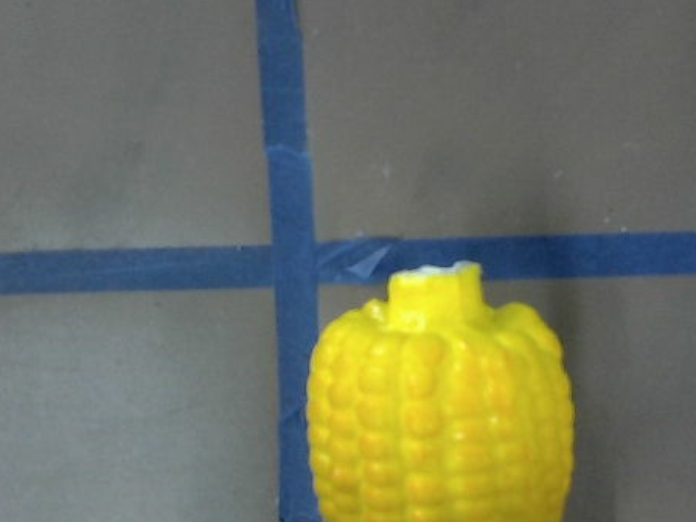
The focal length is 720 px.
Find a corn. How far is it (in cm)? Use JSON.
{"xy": [438, 414], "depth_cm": 11.6}
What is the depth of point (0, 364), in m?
0.172
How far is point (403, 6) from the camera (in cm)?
16.0
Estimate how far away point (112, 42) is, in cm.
16.2
